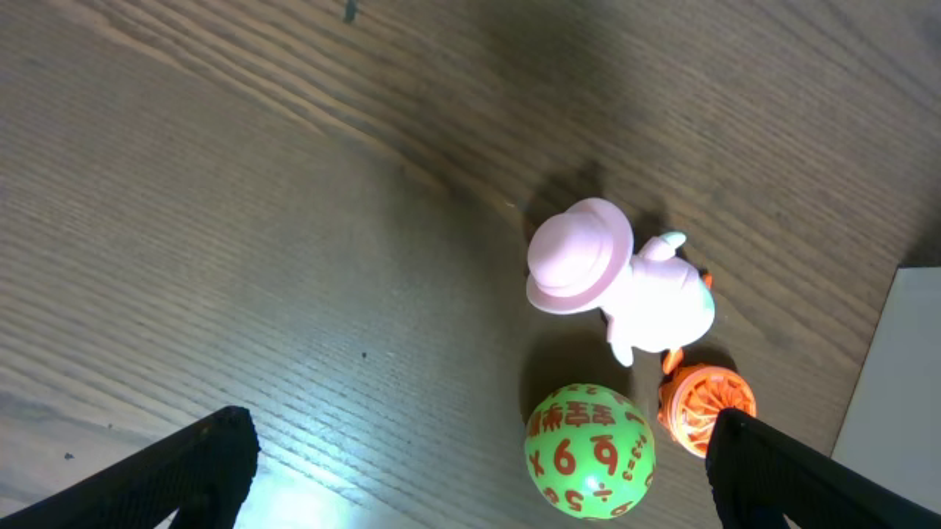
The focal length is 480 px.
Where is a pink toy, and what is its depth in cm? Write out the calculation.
Position in the image: (649, 288)
Opposite edges: (541, 226), (705, 333)
Apparent size = √((705 - 541)² + (333 - 226)²) = 196 px
Physical size ≈ 10.5 cm
Depth = focal length × physical size / apparent size = 480 × 10.5 / 196 = 25.7 cm
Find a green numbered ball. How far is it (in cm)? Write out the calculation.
Position in the image: (590, 435)
Opposite edges: (525, 451), (653, 451)
Apparent size = 653 - 525 = 128 px
Physical size ≈ 6.2 cm
Depth = focal length × physical size / apparent size = 480 × 6.2 / 128 = 23.2 cm
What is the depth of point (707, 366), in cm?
27.8
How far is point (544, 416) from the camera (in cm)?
24.2
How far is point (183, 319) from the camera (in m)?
0.255
